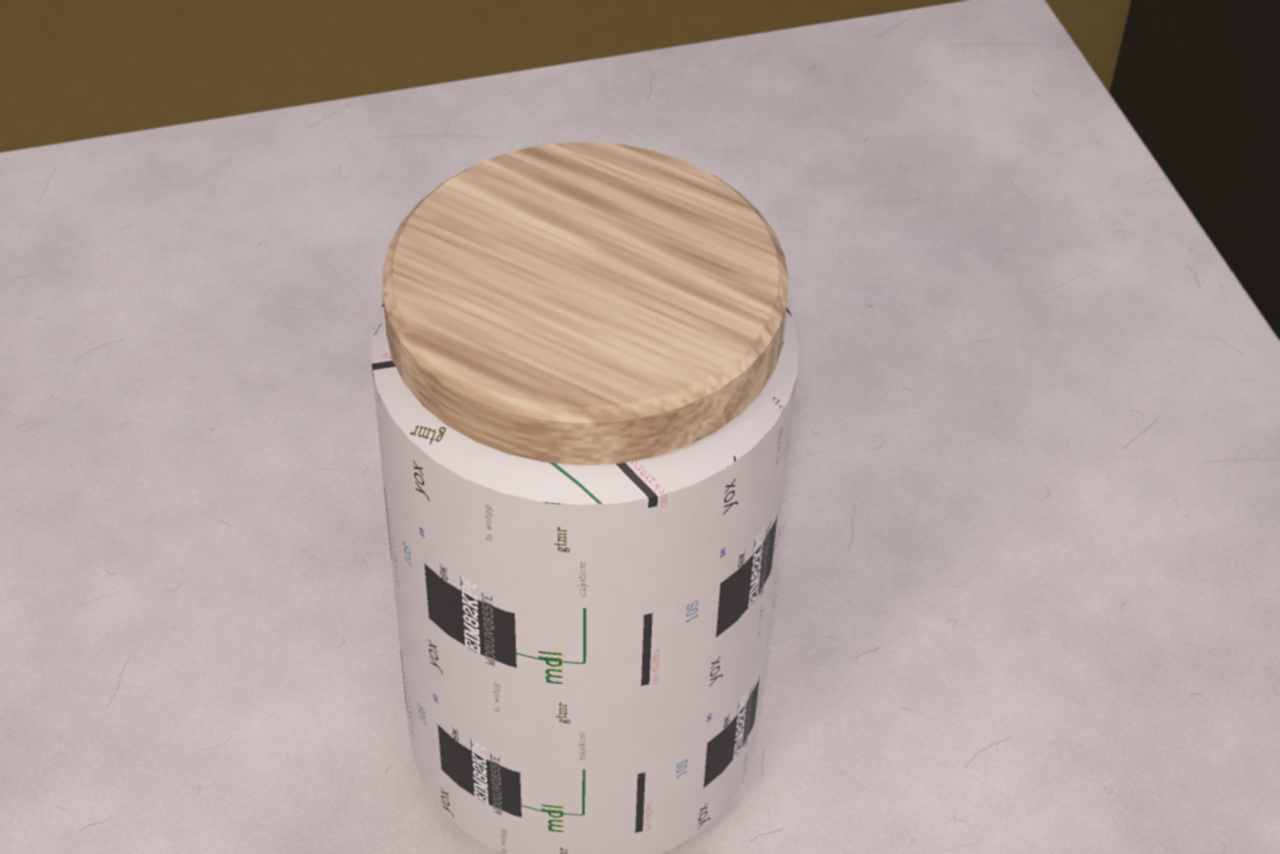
Is it the case that the spot at pixel [766, 666] is closer to the camera than the jar located at [584, 491]?
no

Is it the case that the spot at pixel [643, 517] is closer to the camera than the spot at pixel [1091, 636]?
yes

Is it the case that the spot at pixel [971, 346] is closer to the camera than the spot at pixel [689, 332]?
no

Is it the case that the spot at pixel [507, 15] is closer to the camera than the spot at pixel [495, 238]?
no

What's the length of the vector from the jar located at [584, 491] to the spot at pixel [766, 666], in centimeters?
about 15.2 cm

How much is the distance from the spot at pixel [1091, 636] to the spot at pixel [643, 517], in centimeters?
about 18.4 cm

Next, the distance between the spot at pixel [689, 332] and the spot at pixel [507, 15]. Measure in centimeters.
about 169.0 cm

